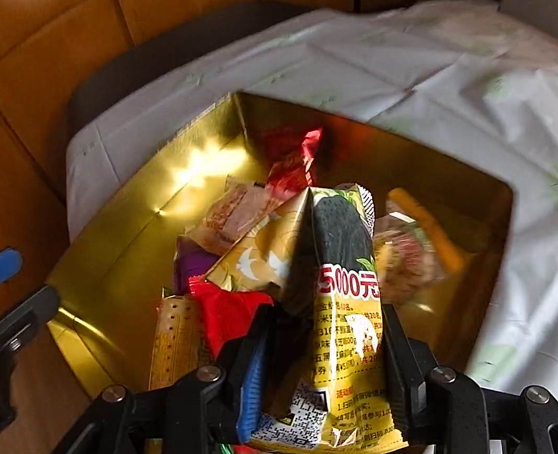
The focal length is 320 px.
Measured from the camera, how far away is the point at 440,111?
1.022 ft

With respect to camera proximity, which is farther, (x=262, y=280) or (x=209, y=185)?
(x=209, y=185)

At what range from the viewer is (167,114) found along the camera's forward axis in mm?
397

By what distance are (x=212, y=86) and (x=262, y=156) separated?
181mm

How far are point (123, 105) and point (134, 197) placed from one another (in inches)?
10.53

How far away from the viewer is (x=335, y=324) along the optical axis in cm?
8.6

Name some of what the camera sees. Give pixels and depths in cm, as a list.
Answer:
- gold tin box (116,276): 26.2 cm
- yellow snack packet (345,296): 9.0 cm

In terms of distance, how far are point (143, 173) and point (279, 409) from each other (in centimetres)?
23.4

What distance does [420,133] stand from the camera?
11.73 inches

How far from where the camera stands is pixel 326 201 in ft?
0.33

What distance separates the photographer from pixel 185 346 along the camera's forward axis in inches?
7.15

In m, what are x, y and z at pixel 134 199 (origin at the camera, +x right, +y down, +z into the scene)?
(-0.128, -0.024, 0.265)

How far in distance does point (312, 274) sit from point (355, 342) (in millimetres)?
25

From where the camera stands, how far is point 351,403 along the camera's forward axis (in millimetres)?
80

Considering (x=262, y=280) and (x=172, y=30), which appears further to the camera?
(x=172, y=30)

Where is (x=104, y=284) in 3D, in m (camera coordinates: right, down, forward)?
(-0.159, 0.051, 0.259)

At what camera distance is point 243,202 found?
0.746 ft

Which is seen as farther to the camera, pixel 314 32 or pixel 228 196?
pixel 314 32
